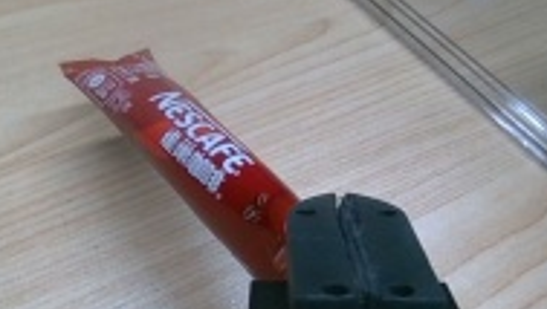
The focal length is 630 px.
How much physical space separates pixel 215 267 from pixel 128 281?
2.3cm

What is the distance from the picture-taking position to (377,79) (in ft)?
0.76

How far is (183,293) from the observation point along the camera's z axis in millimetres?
157

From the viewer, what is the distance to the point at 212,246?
0.17 meters

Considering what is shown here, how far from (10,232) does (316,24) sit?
0.14m

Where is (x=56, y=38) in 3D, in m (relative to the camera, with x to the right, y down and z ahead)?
(-0.076, -0.040, 0.225)

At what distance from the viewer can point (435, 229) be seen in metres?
0.18

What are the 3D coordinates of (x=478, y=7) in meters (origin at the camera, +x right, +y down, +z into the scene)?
(0.087, -0.062, 0.270)

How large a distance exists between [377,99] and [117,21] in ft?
0.33

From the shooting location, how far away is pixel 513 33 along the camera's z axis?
0.26 metres

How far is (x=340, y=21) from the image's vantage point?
0.26 meters

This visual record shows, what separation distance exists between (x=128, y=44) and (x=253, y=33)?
0.05m

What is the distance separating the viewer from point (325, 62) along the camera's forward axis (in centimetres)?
23.6

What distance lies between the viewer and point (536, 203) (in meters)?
0.20

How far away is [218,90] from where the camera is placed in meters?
0.22

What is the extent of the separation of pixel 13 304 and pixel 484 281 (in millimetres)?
124

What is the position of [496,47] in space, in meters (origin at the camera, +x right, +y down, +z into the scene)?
(0.087, -0.042, 0.250)

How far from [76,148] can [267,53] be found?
0.08m
